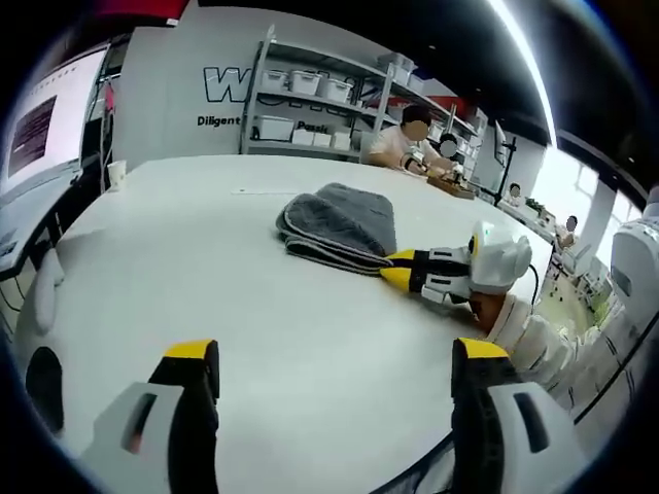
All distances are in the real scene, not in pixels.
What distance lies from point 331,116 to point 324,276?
3114 millimetres

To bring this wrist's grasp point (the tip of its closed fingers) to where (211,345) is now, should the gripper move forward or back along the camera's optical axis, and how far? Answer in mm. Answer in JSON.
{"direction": "back", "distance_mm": 36}

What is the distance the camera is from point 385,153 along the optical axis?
149.8cm

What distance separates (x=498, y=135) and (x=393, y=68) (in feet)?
5.487

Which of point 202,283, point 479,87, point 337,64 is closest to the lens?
point 202,283

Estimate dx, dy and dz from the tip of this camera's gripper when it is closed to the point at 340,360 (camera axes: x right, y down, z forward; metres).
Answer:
(0.009, 0.059, 0.064)

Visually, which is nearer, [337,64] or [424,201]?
[424,201]

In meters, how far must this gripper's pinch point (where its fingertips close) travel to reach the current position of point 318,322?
0.106

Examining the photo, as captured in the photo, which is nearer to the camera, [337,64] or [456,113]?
[337,64]

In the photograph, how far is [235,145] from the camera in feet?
7.592

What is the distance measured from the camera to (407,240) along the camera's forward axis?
45.2 cm

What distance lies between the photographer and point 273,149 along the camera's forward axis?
249.1 centimetres

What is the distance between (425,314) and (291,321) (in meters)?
0.175

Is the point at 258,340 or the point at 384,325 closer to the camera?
the point at 258,340

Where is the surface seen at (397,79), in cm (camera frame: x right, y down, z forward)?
(87.5, -227.9, 224.6)

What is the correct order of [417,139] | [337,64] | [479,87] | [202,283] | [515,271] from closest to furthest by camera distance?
[515,271] → [202,283] → [417,139] → [337,64] → [479,87]

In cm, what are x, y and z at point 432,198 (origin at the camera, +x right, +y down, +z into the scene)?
(46.6, -22.8, 93.7)

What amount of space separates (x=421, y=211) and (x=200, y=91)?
2.695m

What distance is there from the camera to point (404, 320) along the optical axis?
0.818 ft

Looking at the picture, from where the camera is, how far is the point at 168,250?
25.9cm

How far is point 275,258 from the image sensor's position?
30.6cm

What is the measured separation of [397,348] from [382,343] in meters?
0.019

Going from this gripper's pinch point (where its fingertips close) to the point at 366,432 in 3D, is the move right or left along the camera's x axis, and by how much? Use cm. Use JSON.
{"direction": "right", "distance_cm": 2.8}

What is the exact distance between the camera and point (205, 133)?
6.664 ft

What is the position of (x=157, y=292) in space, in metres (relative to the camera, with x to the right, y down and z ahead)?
(-0.211, 0.055, 0.192)

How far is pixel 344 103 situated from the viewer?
2086mm

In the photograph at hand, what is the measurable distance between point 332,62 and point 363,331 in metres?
2.869
